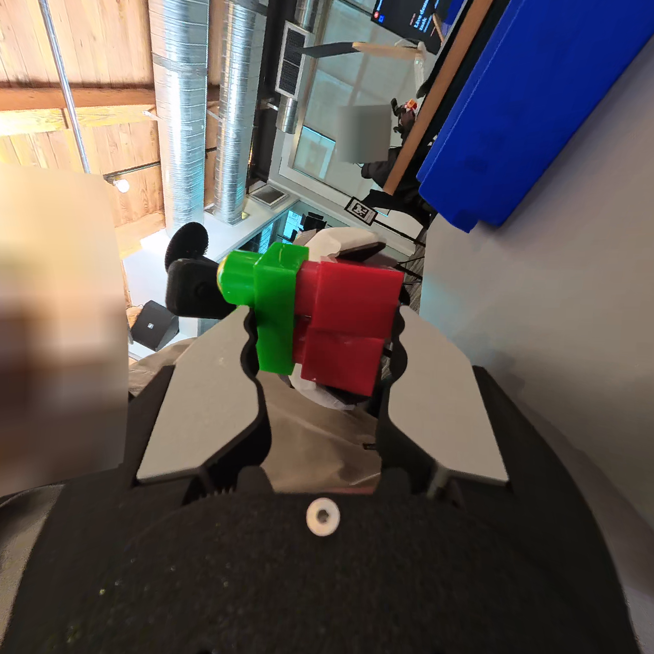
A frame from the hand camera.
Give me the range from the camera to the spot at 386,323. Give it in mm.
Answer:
129 mm
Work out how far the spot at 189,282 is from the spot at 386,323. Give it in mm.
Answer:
159 mm
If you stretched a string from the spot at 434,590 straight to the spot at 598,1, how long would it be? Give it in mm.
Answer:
383 mm
